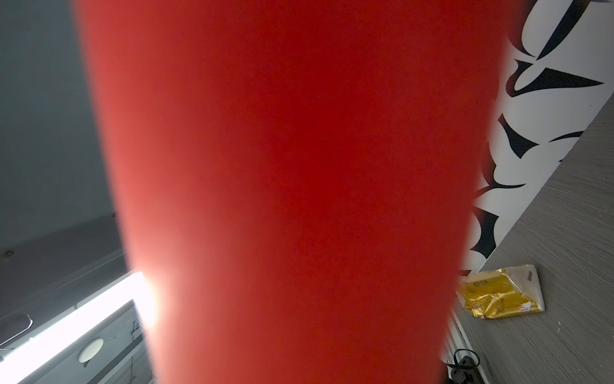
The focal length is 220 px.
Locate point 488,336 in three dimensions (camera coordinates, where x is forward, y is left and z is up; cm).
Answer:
(48.0, -43.2, -29.8)

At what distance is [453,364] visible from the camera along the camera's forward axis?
0.492 metres

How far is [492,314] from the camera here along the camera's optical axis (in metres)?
0.459

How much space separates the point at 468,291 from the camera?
50.8 centimetres

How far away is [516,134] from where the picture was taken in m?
0.530

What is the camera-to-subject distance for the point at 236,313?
79 mm

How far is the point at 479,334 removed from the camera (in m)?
0.505

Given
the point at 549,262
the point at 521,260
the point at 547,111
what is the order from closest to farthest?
the point at 549,262 < the point at 521,260 < the point at 547,111

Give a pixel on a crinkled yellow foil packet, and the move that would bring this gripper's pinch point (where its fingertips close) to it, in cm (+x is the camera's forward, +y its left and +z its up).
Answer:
[498,296], offset (35.6, -42.7, -15.0)

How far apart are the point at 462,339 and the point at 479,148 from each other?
26.31 inches

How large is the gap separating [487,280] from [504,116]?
370 mm

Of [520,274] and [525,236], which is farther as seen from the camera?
[525,236]

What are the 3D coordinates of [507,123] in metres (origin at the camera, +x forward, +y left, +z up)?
(0.530, -0.524, 0.162)

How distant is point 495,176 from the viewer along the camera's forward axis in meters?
0.567

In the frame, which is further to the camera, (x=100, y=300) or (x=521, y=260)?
(x=100, y=300)

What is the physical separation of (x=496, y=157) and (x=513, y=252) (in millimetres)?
222

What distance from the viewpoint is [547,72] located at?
19.03 inches

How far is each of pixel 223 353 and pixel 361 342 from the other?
0.158 feet
